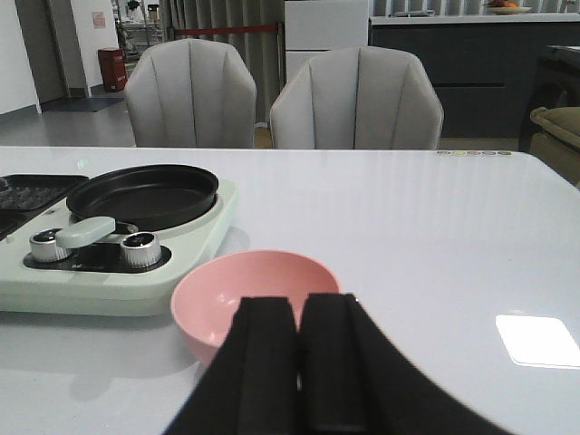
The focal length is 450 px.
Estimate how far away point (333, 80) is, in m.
1.315
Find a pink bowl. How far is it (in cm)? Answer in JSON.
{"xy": [206, 298], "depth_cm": 37.6}
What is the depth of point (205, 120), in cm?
179.0
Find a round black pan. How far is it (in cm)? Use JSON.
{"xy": [156, 197], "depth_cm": 54.7}
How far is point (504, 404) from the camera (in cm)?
31.9
